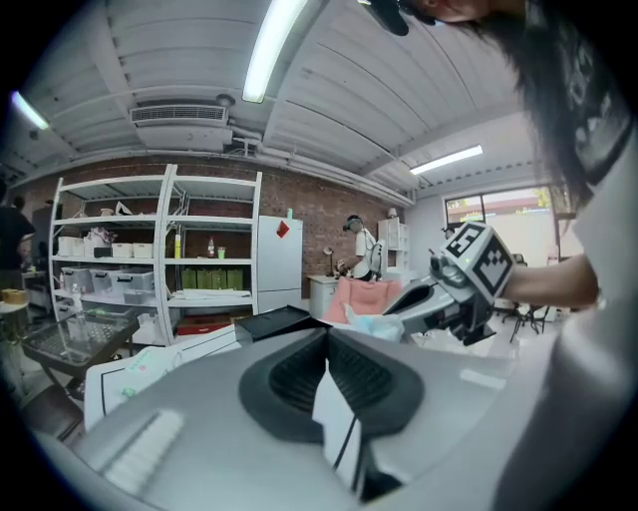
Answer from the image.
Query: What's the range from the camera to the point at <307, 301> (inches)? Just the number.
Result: 100.8
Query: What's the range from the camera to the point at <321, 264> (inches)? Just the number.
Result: 106.8
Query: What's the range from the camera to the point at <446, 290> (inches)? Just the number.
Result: 6.3
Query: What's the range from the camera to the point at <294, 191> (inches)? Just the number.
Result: 95.7
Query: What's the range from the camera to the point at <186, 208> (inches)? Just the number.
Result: 63.2
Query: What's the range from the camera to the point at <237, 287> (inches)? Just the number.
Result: 64.7
